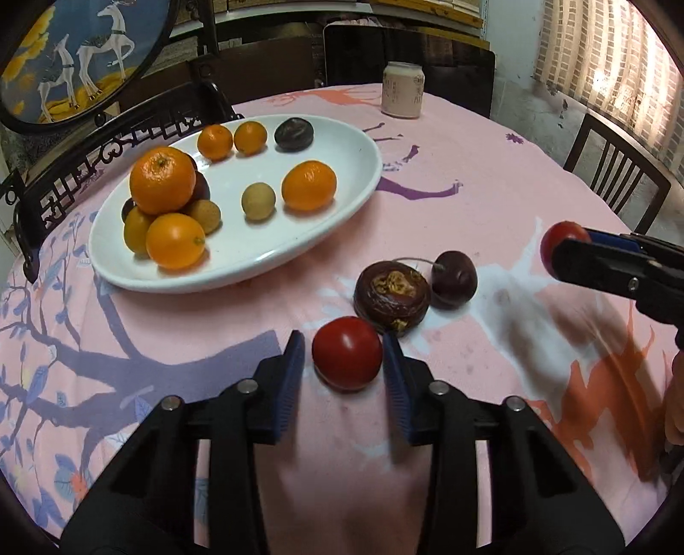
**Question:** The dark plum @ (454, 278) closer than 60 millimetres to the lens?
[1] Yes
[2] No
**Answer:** 2

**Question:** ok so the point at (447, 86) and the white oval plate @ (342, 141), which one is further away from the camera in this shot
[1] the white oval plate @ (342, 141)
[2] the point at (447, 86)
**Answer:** 2

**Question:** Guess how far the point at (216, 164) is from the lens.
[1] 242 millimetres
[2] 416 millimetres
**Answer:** 1

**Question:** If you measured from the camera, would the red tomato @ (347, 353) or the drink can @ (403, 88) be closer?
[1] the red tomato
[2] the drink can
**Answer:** 1

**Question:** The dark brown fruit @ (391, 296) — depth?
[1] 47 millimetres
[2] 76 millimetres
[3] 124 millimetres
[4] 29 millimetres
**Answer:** 3

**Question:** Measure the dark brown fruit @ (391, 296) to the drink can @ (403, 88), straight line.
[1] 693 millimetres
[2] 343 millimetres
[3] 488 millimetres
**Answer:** 2

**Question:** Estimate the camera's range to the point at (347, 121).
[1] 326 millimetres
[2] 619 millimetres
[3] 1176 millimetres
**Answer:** 1

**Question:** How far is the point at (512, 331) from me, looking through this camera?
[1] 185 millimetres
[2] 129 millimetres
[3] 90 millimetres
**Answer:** 2

